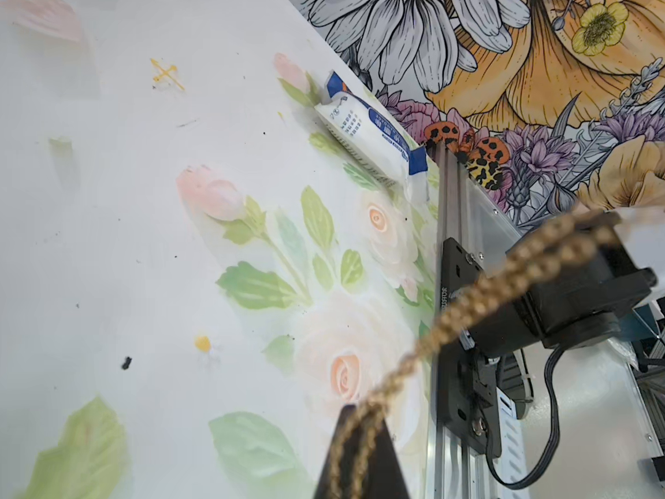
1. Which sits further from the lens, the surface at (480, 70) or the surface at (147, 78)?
the surface at (480, 70)
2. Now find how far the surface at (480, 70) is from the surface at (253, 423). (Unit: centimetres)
50.3 centimeters
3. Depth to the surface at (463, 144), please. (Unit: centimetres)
58.6 centimeters
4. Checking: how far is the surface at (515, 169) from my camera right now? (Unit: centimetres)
59.0 centimeters
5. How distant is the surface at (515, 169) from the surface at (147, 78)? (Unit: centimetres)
53.1 centimeters
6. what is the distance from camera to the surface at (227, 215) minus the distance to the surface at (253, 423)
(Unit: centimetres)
4.4 centimeters
